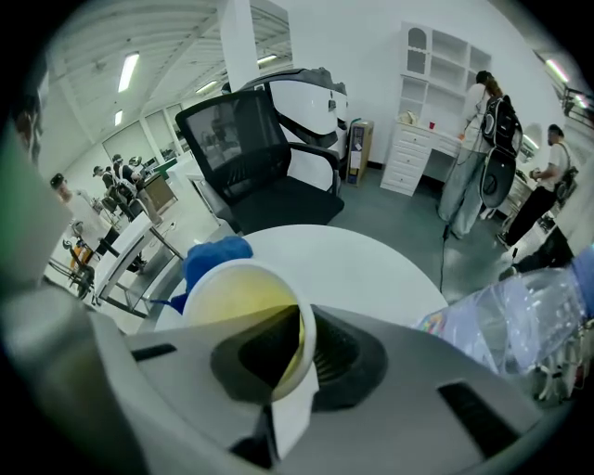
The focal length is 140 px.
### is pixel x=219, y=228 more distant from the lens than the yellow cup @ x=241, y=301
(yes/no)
yes

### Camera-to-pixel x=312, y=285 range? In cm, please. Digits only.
19.6

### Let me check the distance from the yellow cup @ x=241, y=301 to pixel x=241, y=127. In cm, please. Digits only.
78.0

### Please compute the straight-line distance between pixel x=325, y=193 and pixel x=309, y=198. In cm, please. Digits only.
9.3

